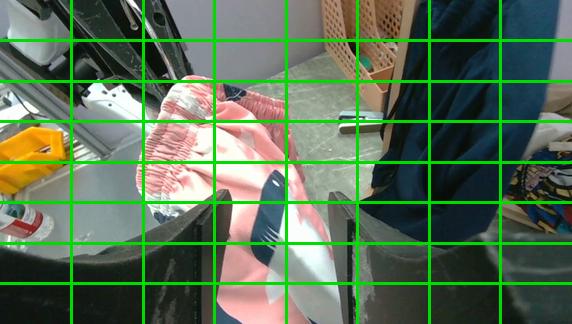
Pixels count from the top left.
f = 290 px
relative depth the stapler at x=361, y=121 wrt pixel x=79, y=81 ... 18.1 cm
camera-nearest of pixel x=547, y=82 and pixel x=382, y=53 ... pixel x=547, y=82
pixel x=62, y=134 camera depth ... 80.6 cm
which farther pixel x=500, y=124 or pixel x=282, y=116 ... pixel x=282, y=116
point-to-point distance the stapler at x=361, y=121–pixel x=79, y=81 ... 54.7 cm
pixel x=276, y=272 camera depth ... 16.7 cm
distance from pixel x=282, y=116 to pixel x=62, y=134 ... 83.0 cm
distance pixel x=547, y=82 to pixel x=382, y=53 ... 62.0 cm
